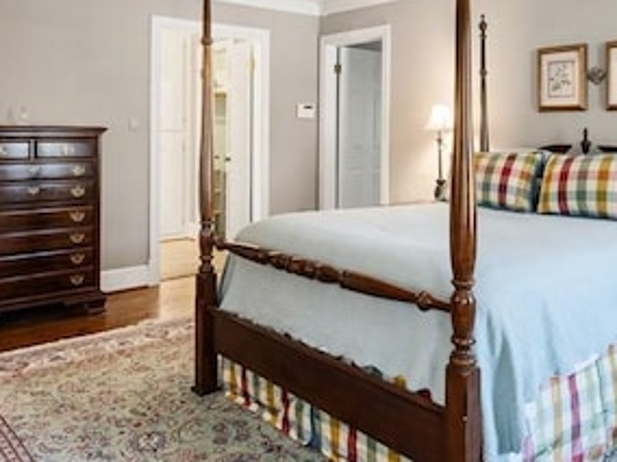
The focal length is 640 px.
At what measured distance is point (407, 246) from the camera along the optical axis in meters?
2.25

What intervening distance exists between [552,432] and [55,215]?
3311 mm

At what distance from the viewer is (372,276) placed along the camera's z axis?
2185mm

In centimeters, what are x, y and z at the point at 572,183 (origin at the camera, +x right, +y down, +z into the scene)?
(138, -25, 323)

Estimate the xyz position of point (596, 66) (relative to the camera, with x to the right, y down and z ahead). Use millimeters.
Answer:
(1771, -1011, 3695)

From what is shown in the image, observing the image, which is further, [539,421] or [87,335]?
[87,335]

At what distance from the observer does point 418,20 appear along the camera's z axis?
482cm

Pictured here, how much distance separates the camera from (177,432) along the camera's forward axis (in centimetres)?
275

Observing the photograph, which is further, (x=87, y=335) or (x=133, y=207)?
(x=133, y=207)

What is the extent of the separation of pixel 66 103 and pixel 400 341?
3508mm

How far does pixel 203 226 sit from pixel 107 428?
35.8 inches

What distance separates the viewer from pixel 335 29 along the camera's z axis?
220 inches

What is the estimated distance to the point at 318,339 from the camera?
241 centimetres

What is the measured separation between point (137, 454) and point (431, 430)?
1.21 metres

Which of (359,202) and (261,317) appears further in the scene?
(359,202)

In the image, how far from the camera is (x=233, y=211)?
5.97m

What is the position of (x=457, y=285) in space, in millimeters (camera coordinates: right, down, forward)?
(425, 146, 1811)

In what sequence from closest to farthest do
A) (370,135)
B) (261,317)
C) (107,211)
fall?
(261,317) → (107,211) → (370,135)

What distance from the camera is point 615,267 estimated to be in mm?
2365

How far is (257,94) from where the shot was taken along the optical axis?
5.55 meters

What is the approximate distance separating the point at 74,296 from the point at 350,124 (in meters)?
2.84

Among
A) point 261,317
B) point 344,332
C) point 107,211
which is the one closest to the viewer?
point 344,332

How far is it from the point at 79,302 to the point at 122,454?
2019mm
